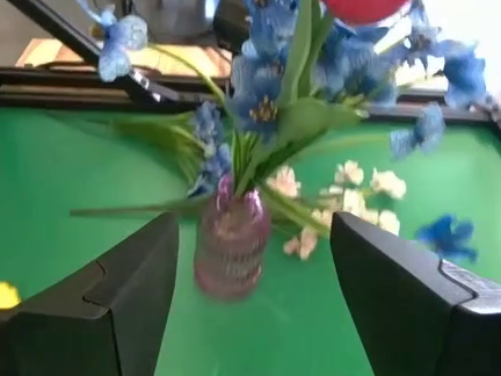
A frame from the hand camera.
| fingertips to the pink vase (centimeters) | 18 |
